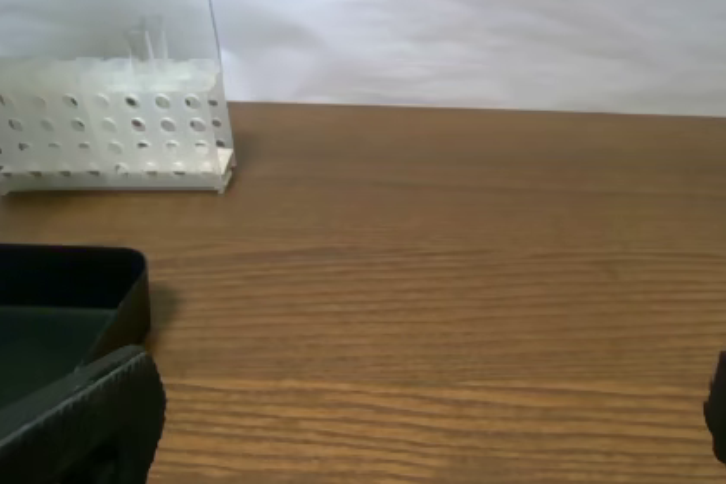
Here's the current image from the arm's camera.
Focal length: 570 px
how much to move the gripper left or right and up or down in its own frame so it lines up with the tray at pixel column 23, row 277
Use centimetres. Left by 24.7cm and down by 12.0cm.
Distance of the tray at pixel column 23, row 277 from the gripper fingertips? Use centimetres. 33.8cm.
